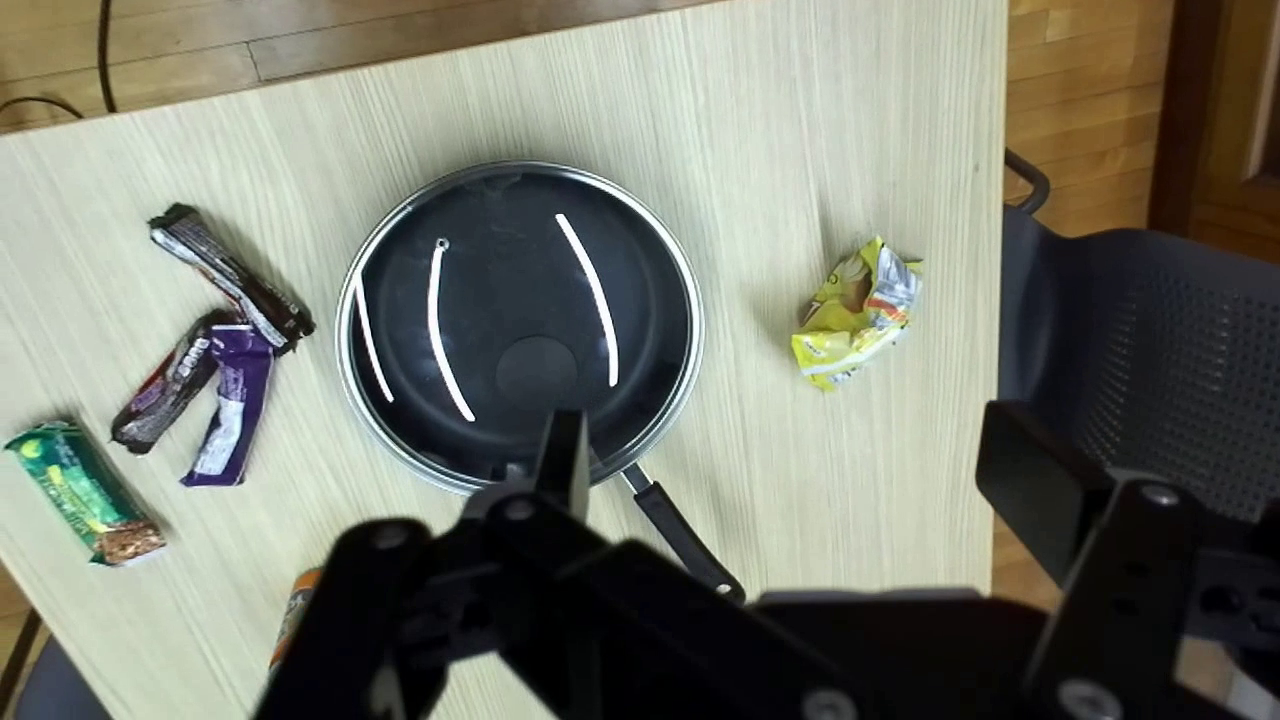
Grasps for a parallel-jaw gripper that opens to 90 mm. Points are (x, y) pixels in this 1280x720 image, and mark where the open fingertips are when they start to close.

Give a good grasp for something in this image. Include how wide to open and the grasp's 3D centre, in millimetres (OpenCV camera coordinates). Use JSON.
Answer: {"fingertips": [[156, 341], [284, 371]], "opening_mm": 90, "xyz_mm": [-327, 4, 563]}

